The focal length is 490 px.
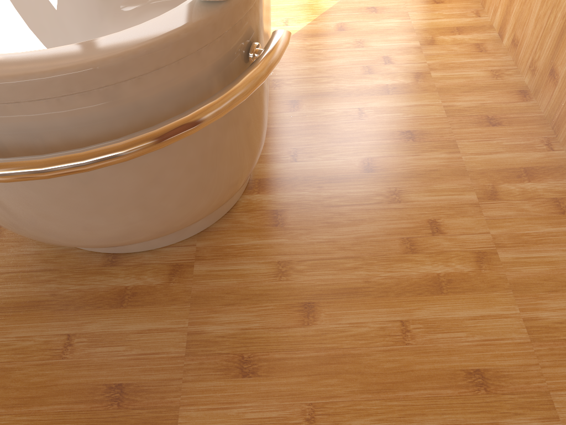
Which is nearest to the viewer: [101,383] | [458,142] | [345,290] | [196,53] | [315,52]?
[196,53]

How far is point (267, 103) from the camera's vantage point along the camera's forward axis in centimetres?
125

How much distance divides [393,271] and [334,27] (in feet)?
4.04

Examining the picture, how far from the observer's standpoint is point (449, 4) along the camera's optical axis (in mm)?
2193

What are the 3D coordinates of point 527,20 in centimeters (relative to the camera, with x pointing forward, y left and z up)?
(179, -89, 70)

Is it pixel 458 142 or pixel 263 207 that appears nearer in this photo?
pixel 263 207

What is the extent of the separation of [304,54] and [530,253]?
3.77ft

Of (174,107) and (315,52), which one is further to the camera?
(315,52)

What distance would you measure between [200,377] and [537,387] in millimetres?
770

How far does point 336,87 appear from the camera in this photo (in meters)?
1.83

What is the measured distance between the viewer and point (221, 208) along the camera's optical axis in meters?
1.42

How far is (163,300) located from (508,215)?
100cm

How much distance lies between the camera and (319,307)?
1254 mm

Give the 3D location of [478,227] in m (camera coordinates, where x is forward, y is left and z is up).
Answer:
(1.40, -0.56, -0.04)

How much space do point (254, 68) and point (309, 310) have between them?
24.4 inches

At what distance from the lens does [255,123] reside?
1.16 meters

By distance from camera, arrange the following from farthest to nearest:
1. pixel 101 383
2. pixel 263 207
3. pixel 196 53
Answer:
pixel 263 207 > pixel 101 383 > pixel 196 53

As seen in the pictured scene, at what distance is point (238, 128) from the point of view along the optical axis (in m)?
1.09

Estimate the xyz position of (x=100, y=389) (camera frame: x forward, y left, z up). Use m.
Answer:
(1.14, 0.42, -0.41)

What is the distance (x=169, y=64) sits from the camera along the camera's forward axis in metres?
0.84

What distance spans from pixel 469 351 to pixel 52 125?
3.34 feet

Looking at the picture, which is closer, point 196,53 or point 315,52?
point 196,53

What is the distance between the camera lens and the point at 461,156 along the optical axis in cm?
158
